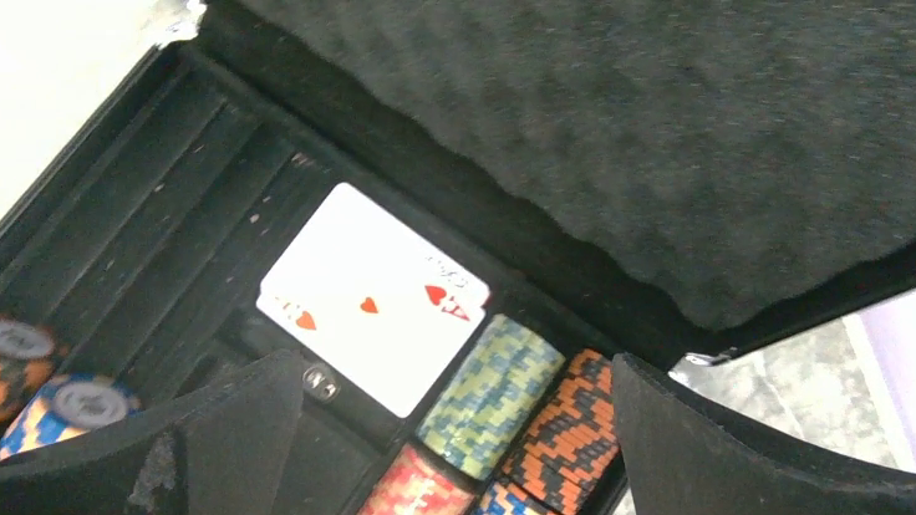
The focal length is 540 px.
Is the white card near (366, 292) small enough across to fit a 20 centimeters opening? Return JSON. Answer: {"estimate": true}
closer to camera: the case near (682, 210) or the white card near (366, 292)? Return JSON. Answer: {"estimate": "case"}
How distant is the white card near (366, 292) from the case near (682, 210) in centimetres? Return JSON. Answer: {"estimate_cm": 14.3}
